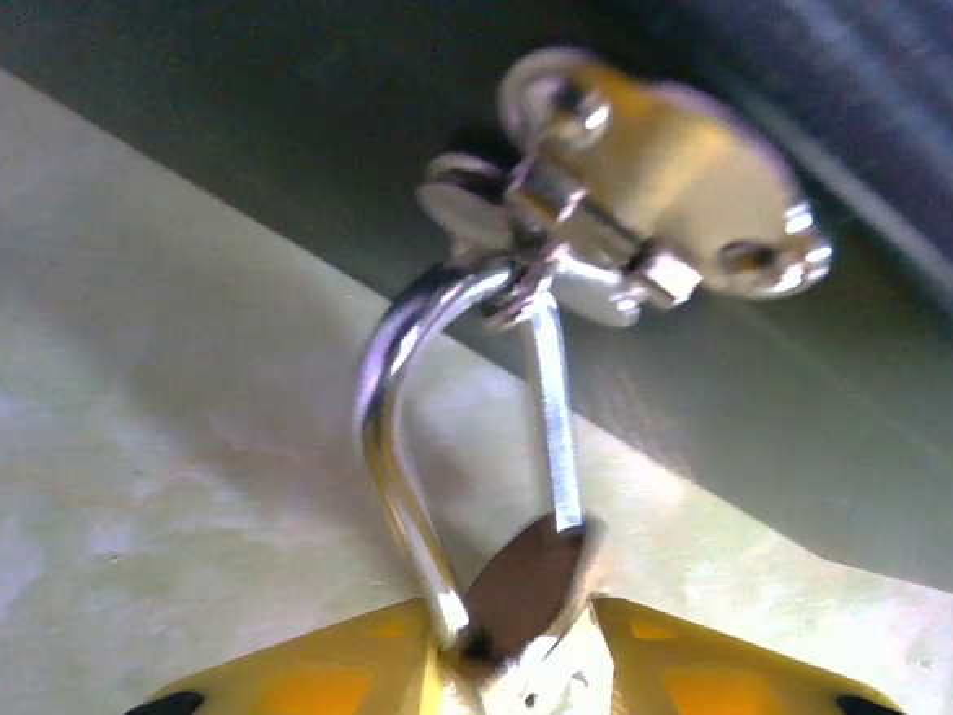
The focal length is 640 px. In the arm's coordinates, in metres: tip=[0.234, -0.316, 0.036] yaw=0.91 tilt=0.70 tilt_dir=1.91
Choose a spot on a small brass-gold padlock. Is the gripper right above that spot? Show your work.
Small brass-gold padlock: pixel (533, 627)
Going straight down, the gripper lands at: (515, 590)
Gap right in the picture ≈ -0.002 m
Gap up in the picture ≈ -0.002 m
Picture right, in the arm's axes = (cos(yaw), sin(yaw)) = (cos(0.91), sin(0.91)) = (0.614, 0.790)
Picture up, in the arm's axes = (-sin(yaw), cos(yaw)) = (-0.790, 0.614)
Move = gap right × picture right + gap up × picture up = -0.002 × (0.614, 0.790) + (-0.002) × (-0.790, 0.614) = (0.000, -0.003) m
Target = tip + move = (0.234, -0.316) + (0.000, -0.003) = (0.234, -0.319) m
Length of the move = √(0.000² + (-0.003)²) = 0.003 m
Lined up (within 0.02 m)? 0.003 < 0.02, so yes
